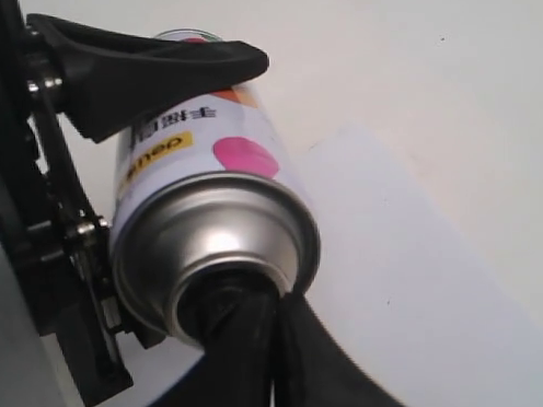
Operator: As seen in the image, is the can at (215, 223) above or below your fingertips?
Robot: Above.
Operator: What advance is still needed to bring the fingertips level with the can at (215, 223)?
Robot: Approx. 27 millimetres.
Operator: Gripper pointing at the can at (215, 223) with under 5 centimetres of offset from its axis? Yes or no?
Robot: Yes.
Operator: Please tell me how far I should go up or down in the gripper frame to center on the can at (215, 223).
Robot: Up: 22 millimetres.
